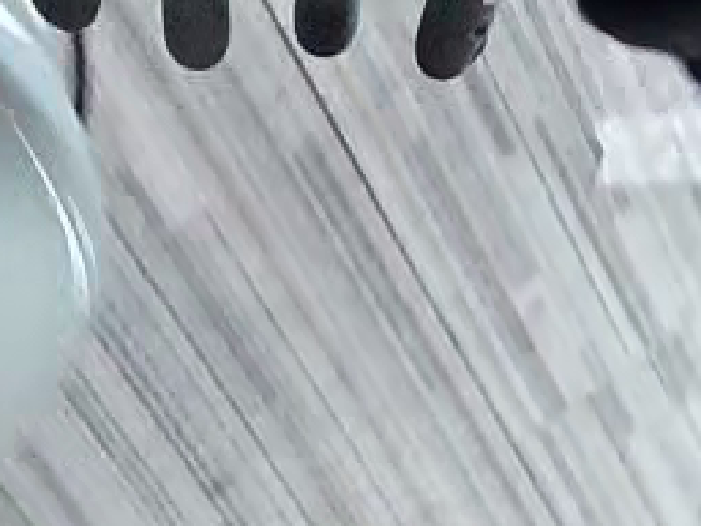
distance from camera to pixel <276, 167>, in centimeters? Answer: Pixel <276, 167> sits about 69.3 centimetres away.
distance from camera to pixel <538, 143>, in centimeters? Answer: Pixel <538, 143> sits about 78.2 centimetres away.
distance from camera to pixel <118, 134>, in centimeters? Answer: Pixel <118, 134> sits about 64.7 centimetres away.
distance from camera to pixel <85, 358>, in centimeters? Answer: Pixel <85, 358> sits about 65.1 centimetres away.
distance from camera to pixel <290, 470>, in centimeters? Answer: Pixel <290, 470> sits about 71.5 centimetres away.
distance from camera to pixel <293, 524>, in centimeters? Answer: Pixel <293, 524> sits about 71.9 centimetres away.
